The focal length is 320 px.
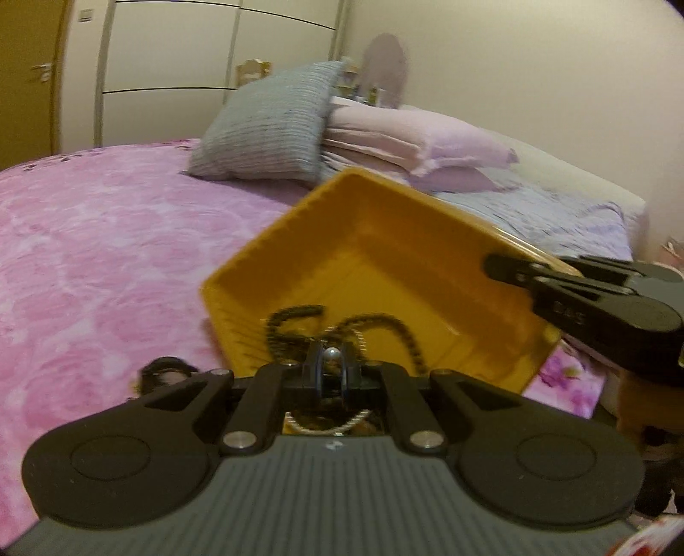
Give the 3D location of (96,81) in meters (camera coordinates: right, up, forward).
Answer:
(-1.457, 1.160, 1.274)

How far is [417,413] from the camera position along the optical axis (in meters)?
0.07

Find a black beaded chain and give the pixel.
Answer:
(290, 312)

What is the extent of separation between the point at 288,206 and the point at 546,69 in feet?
4.97

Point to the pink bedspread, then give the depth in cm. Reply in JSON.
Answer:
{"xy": [94, 240], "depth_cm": 40.7}

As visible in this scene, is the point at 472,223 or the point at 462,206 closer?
the point at 472,223

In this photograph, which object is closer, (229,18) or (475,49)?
(475,49)

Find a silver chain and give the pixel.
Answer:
[342,421]

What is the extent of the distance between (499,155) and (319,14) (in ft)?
7.10

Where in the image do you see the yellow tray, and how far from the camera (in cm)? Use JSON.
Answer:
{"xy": [372, 257], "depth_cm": 32.8}

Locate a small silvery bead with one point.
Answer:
(332, 355)

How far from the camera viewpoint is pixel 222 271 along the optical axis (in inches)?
12.01

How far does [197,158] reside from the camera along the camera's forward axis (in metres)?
0.72

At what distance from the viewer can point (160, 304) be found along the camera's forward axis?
321 mm

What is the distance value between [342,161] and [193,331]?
0.53 m

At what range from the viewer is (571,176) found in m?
1.07

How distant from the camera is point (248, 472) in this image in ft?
0.16

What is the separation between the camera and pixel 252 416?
0.07 m

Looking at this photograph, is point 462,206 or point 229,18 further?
point 229,18

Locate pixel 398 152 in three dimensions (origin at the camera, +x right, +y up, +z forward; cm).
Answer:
(12.6, 23.4, 59.2)

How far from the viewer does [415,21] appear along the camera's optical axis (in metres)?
1.59

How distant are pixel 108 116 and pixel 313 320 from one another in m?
2.08
